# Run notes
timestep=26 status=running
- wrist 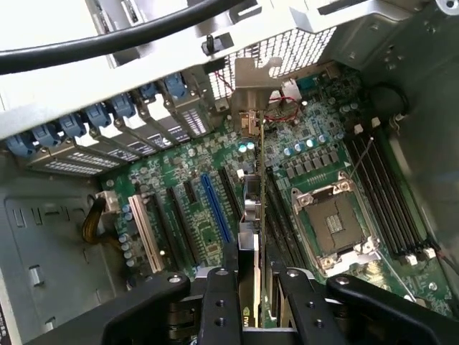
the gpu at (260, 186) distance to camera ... 159 mm.
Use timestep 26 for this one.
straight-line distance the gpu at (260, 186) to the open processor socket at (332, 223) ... 183 mm.
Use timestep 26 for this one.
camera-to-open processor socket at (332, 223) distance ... 307 mm.
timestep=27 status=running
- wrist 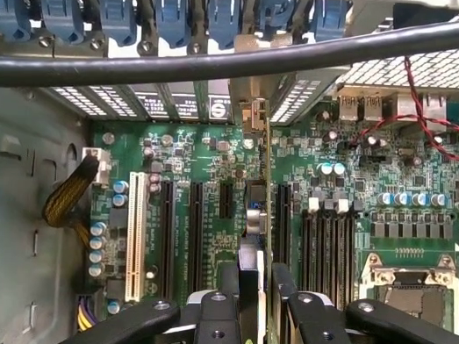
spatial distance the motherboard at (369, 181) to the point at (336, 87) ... 76 mm.
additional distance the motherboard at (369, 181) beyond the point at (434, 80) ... 42 mm.
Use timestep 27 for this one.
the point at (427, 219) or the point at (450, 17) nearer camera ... The point at (450, 17).
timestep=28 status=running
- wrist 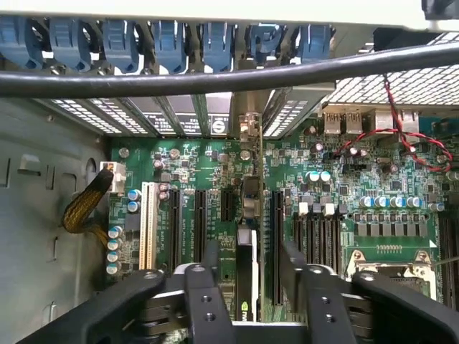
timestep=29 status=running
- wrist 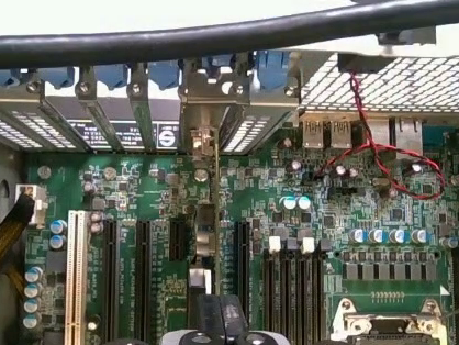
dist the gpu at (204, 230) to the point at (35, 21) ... 121 mm.
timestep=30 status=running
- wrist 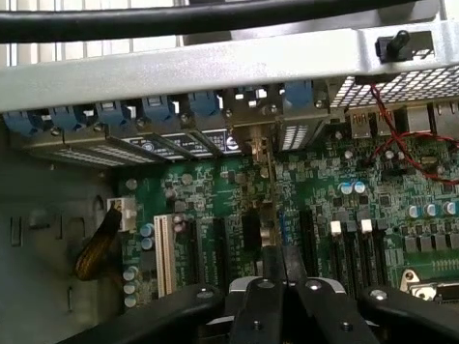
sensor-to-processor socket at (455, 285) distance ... 255 mm.
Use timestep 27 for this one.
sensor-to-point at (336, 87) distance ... 224 mm.
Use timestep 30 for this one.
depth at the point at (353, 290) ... 261 mm.
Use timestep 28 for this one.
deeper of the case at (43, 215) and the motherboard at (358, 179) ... The motherboard.
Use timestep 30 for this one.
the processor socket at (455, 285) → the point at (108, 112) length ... 249 mm.
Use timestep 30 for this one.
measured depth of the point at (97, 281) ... 263 mm.
